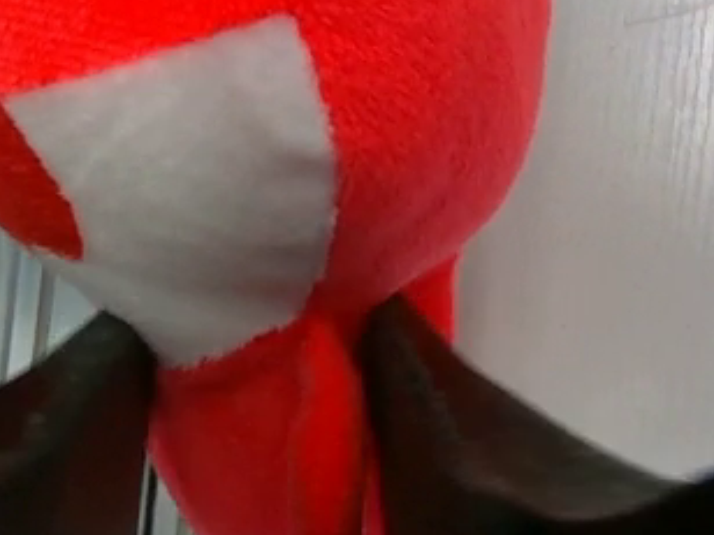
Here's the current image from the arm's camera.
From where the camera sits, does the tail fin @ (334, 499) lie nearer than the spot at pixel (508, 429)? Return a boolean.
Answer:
False
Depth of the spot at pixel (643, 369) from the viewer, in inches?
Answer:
~12.2 in.
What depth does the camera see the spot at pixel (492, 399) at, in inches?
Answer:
~3.8 in.
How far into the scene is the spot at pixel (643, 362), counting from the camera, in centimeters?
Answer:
~31.1 cm.
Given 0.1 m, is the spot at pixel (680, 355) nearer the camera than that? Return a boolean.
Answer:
False
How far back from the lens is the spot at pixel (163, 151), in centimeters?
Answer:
~9.5 cm.
